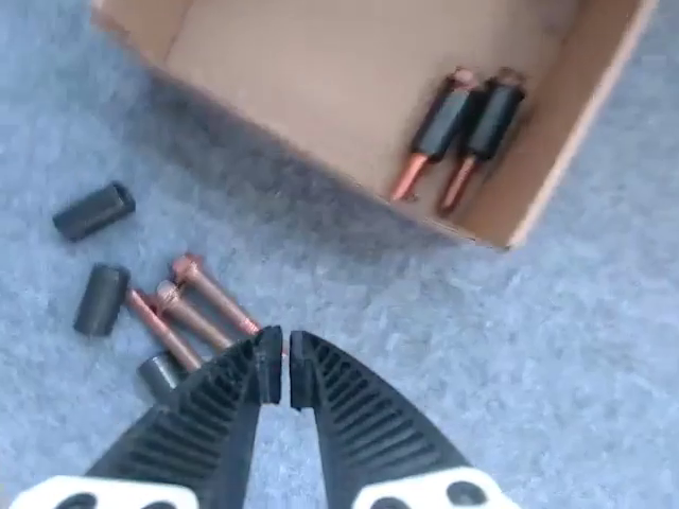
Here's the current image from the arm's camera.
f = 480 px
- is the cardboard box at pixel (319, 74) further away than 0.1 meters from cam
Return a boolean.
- True
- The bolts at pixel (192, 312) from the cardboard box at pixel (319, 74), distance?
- Straight line: 0.133 meters.
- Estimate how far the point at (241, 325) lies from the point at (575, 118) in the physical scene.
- I get 0.174 meters.
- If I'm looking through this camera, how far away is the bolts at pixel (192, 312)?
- Close to 0.236 meters.
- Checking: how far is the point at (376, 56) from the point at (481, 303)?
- I get 0.137 meters.
